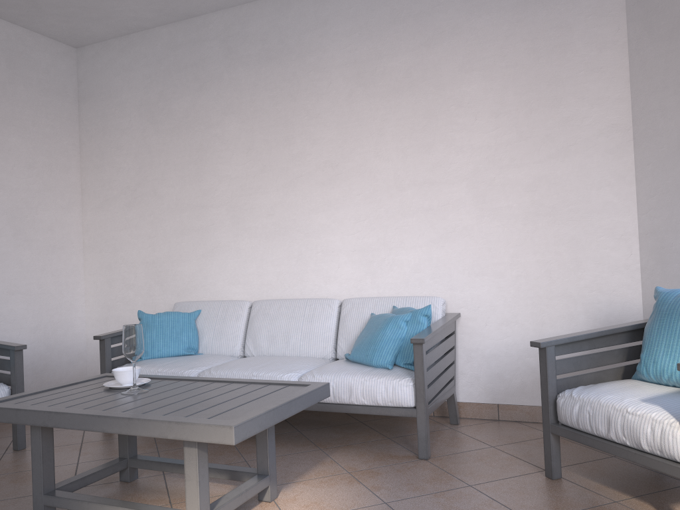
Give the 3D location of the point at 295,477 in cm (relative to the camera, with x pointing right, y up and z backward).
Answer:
(-20, -103, -271)

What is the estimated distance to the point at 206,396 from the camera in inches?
92.5

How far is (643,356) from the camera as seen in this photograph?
8.17 feet

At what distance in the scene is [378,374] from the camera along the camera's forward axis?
9.95ft

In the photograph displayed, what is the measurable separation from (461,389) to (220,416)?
78.8 inches

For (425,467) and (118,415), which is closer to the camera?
(118,415)

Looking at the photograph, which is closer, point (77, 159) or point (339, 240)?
point (339, 240)

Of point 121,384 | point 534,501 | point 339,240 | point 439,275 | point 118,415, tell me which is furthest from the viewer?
point 339,240

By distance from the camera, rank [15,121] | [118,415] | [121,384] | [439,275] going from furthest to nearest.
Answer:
[15,121], [439,275], [121,384], [118,415]

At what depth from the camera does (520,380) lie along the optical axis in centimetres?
348

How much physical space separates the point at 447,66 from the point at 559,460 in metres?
2.36

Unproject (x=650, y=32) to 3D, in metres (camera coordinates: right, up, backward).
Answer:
(1.64, 1.17, -3.11)

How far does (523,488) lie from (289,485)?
3.30ft

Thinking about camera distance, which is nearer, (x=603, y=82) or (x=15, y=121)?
(x=603, y=82)

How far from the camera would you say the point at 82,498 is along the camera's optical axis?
2267 millimetres

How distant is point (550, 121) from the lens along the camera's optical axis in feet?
11.2

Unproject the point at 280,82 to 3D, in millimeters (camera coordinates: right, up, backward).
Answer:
(-419, 1219, -4148)

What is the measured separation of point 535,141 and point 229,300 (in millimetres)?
2255

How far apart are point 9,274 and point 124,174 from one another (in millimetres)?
1130

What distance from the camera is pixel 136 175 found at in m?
4.68

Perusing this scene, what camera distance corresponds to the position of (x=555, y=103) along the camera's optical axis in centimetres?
340

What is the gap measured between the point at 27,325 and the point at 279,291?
195cm

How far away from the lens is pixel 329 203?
3988mm
